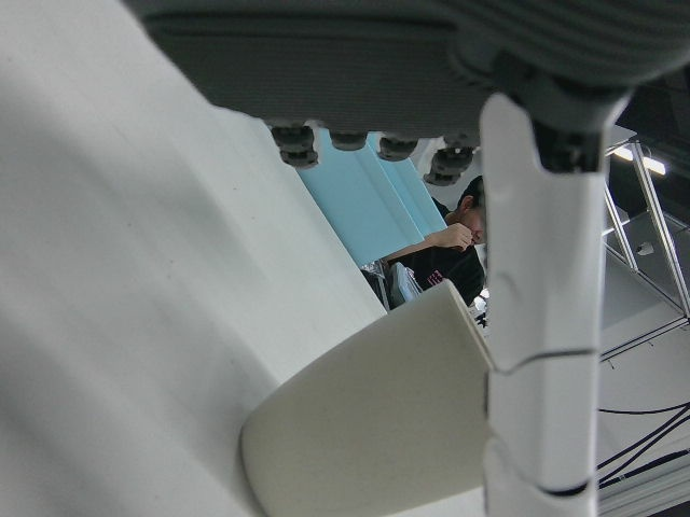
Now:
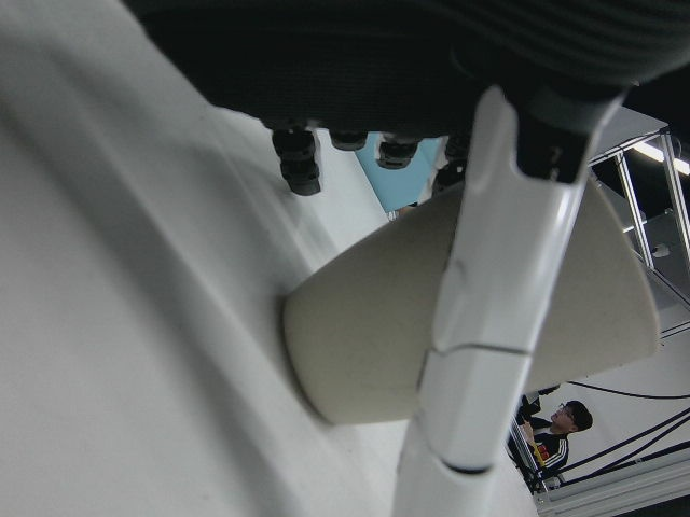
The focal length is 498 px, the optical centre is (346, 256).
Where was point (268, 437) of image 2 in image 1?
out of view
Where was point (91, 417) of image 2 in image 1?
out of view
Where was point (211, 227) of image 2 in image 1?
[171, 379]
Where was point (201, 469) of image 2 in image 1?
out of view
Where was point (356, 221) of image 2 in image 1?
[321, 294]
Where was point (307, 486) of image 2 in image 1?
out of view
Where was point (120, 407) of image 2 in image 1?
out of view
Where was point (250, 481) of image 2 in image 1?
out of view
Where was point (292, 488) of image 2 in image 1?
out of view
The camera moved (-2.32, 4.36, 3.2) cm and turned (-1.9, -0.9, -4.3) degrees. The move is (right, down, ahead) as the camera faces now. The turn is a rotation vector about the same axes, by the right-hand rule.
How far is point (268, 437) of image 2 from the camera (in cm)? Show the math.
Same point in image 1: out of view, so can't triangulate
Depth ≈ 13.6 cm
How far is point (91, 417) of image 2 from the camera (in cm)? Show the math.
Same point in image 1: out of view, so can't triangulate
Depth ≈ 8.5 cm
